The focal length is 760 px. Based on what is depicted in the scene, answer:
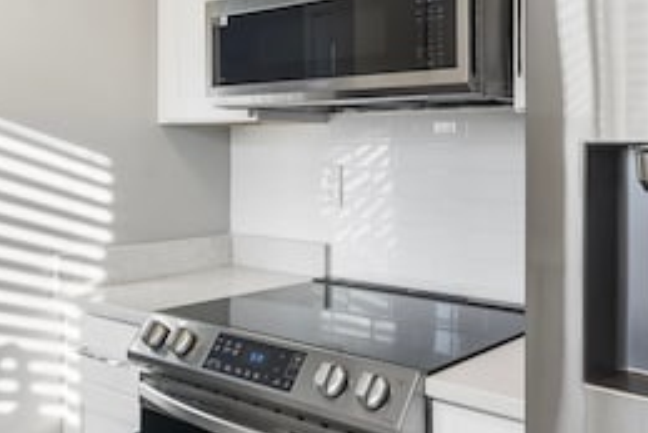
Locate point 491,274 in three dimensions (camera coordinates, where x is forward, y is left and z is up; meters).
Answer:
(2.04, -0.45, -0.16)

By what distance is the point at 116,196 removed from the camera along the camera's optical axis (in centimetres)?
237

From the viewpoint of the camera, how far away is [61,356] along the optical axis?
2218 mm

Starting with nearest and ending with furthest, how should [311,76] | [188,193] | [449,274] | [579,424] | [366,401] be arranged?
1. [579,424]
2. [366,401]
3. [311,76]
4. [449,274]
5. [188,193]

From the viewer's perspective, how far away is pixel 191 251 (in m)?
2.58

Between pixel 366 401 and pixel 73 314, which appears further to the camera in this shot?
pixel 73 314

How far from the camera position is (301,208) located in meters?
2.52

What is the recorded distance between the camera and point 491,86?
1.57m

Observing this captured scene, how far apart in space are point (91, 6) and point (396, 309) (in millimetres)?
1279

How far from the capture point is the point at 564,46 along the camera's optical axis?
3.33 feet

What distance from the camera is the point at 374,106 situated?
200 cm

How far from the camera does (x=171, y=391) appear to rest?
1.78m

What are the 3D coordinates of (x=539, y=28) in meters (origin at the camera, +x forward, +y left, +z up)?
(1.04, -0.30, 0.26)

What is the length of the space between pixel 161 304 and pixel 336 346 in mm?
691

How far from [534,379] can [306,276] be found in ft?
4.77

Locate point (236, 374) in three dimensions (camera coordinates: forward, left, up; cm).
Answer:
(162, 18, -33)

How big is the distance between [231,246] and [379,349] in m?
1.28

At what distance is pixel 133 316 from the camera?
196cm

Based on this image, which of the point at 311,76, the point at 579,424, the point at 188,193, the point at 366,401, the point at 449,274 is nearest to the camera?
the point at 579,424

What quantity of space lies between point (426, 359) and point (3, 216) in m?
1.28

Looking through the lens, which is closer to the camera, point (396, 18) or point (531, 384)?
point (531, 384)

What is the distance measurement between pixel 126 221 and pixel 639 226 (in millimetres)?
1729
